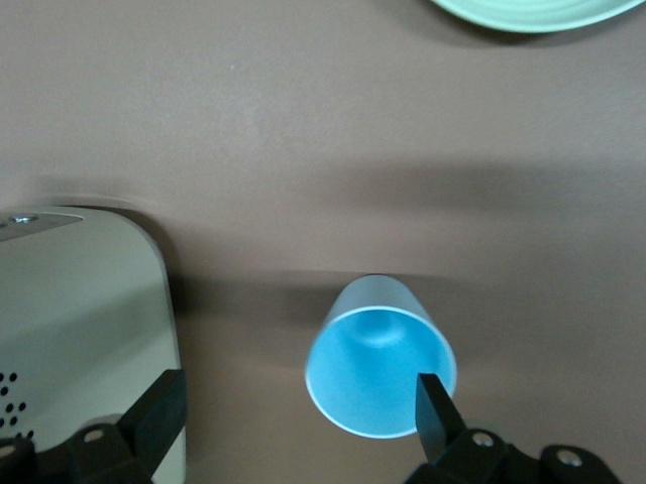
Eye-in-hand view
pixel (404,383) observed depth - 0.240 meters.
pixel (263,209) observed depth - 0.270 meters.
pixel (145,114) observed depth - 0.261 meters.
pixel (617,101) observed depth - 0.232 meters.
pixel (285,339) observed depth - 0.293 meters.
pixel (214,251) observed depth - 0.281 meters.
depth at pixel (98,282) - 0.205 meters.
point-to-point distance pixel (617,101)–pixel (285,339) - 0.265 meters.
